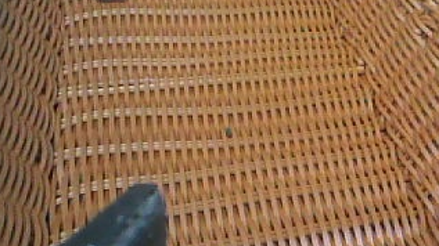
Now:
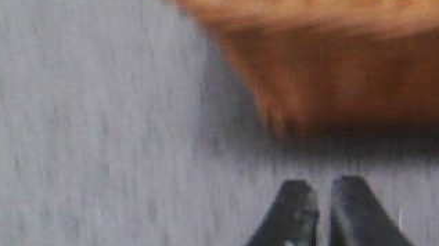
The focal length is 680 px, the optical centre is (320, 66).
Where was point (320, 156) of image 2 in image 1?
out of view
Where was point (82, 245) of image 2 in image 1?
out of view
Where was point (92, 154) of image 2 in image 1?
out of view
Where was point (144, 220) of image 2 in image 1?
out of view
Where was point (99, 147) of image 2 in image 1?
out of view
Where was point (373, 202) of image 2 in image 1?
on the gripper
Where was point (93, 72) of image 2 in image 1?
out of view
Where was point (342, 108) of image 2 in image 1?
out of view
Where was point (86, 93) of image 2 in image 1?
out of view
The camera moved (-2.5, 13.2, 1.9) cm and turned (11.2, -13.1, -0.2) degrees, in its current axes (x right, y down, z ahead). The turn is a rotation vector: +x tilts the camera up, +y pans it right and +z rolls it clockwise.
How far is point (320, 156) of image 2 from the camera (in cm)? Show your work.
In image 1: out of view, so can't triangulate
Estimated depth ≈ 22.9 cm
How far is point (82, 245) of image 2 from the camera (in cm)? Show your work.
In image 1: out of view, so can't triangulate
Estimated depth ≈ 19.3 cm
